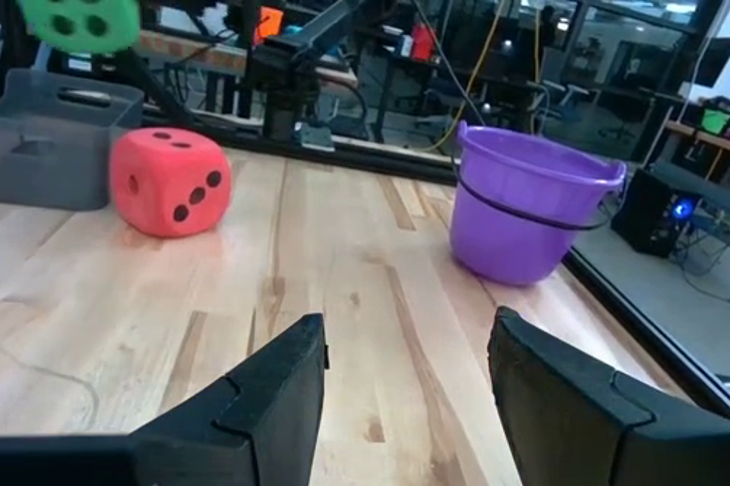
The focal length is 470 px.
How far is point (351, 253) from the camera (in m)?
0.489
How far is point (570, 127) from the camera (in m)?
4.645
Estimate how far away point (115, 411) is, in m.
0.262
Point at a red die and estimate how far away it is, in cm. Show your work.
Location: (170, 166)
Endpoints: (111, 182), (230, 182)
Size in the image = 230 - 111 = 119 px
Physical size ~ 10.4 cm
Distance = focal length * physical size / size in the image = 470 * 10.4 / 119 = 41.1 cm
